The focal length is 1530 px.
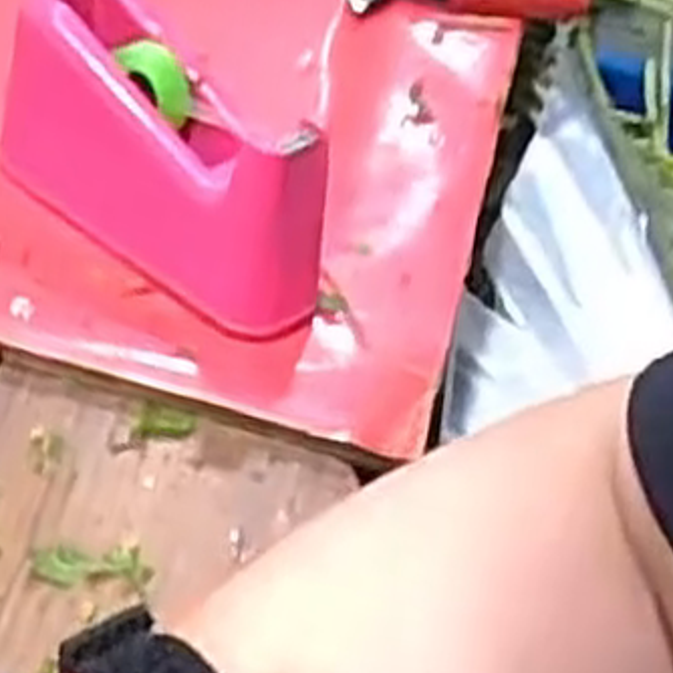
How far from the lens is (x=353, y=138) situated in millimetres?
1021

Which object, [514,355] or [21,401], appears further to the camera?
[514,355]

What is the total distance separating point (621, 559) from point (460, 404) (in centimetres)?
79.3

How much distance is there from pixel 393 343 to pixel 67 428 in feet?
0.606

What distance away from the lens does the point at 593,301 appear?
1.168 metres

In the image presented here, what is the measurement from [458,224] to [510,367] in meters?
0.262

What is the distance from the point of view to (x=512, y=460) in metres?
0.334

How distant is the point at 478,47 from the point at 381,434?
0.365 m

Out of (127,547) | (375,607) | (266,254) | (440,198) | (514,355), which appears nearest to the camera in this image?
(375,607)

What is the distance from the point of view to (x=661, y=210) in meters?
1.374

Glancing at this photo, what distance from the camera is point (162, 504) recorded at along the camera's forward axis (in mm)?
713

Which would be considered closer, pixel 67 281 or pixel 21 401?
pixel 21 401

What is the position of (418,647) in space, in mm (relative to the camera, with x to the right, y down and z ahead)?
(16, 62, 306)

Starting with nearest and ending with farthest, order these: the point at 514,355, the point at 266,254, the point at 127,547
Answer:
the point at 127,547, the point at 266,254, the point at 514,355

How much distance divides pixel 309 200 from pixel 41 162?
16.1 centimetres

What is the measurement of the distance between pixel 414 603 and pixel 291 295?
0.471 meters

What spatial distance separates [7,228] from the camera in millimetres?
833

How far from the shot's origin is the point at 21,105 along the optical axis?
81.7 cm

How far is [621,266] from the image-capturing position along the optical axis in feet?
3.833

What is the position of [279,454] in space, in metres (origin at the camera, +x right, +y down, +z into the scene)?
(-0.028, 0.058, 0.749)

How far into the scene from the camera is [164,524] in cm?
70.4

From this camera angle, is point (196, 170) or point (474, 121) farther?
point (474, 121)

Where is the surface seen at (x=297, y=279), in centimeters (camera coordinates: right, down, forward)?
(-2.0, -2.9, 77.1)
